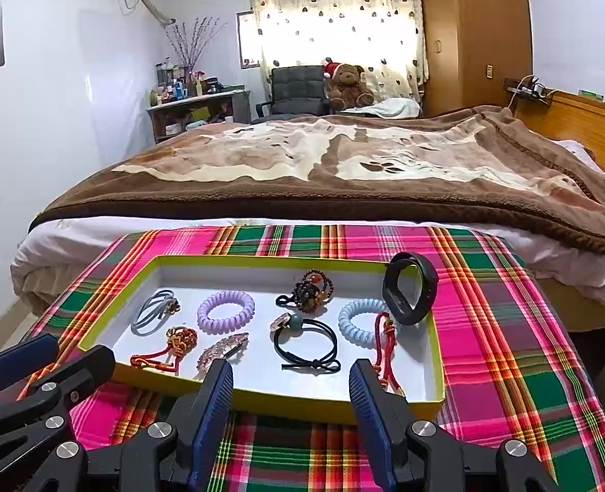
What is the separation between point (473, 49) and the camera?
147.8 centimetres

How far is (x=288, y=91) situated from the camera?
2.339 meters

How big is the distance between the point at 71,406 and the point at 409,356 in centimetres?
22.7

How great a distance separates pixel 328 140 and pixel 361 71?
1.522 meters

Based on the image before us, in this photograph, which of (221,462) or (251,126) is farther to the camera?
(251,126)

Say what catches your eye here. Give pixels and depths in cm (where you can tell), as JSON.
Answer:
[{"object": "yellow-rimmed white tray", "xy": [291, 405], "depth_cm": 17.7}, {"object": "black tie", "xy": [307, 345]}, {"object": "blue coil", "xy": [361, 322], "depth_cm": 26.6}, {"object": "black band", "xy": [411, 287]}, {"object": "purple coil", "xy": [226, 311], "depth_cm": 28.8}, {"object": "red knot charm", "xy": [169, 350], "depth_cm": 24.3}]

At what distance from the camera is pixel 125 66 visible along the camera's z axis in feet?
5.897

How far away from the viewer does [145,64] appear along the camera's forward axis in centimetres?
204.4

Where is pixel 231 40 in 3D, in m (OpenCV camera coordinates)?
(-0.569, -1.767, 2.269)

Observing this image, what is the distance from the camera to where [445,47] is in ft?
5.585

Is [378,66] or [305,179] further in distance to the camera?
[378,66]

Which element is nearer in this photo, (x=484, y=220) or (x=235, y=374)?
(x=235, y=374)

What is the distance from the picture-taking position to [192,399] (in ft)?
0.286

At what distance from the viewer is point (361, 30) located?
214.4 cm

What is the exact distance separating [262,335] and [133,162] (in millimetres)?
895

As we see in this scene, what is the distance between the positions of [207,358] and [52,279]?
25.11 inches

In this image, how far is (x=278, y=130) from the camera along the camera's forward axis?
1464mm

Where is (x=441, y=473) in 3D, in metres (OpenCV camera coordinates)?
(0.033, 0.050, 0.054)
